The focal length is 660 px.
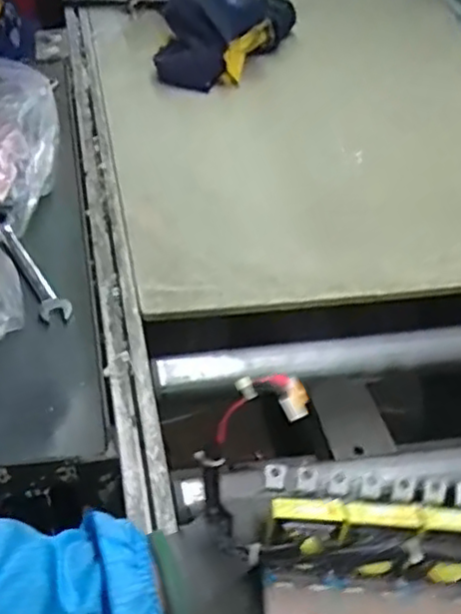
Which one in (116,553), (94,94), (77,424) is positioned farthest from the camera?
(94,94)

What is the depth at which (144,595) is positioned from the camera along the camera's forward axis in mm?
406

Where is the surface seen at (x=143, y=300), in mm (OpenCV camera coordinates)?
(-95, -6, 713)

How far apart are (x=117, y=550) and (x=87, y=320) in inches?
12.35

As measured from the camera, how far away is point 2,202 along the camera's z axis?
0.773 m

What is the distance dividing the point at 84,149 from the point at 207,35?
0.895ft

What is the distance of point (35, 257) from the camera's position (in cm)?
76.6

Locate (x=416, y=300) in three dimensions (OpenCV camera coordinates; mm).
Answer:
(190, -2, 747)

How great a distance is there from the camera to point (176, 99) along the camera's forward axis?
105.1cm

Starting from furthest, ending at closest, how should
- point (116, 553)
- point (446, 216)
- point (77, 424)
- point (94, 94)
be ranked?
point (94, 94), point (446, 216), point (77, 424), point (116, 553)

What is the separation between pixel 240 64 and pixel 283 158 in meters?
0.244

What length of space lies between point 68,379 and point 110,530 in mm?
214

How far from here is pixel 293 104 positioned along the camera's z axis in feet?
3.299

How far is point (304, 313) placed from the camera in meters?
0.726

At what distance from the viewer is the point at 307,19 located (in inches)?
48.22

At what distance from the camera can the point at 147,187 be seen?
0.875 meters

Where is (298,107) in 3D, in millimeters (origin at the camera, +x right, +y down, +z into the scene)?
(86, -266, 999)

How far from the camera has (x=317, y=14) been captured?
1224mm

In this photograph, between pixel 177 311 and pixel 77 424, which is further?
pixel 177 311

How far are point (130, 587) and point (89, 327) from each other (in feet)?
1.069

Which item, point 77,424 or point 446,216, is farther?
point 446,216

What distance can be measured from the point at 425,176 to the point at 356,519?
0.590m

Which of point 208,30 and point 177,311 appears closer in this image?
point 177,311
